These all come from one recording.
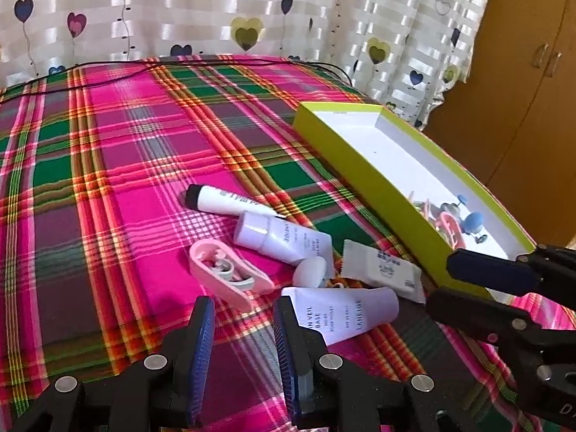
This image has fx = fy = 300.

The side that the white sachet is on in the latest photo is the right.
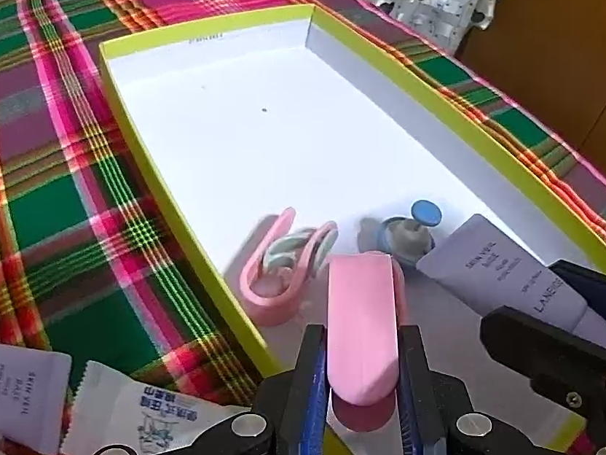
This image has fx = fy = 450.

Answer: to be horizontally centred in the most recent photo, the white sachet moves right.
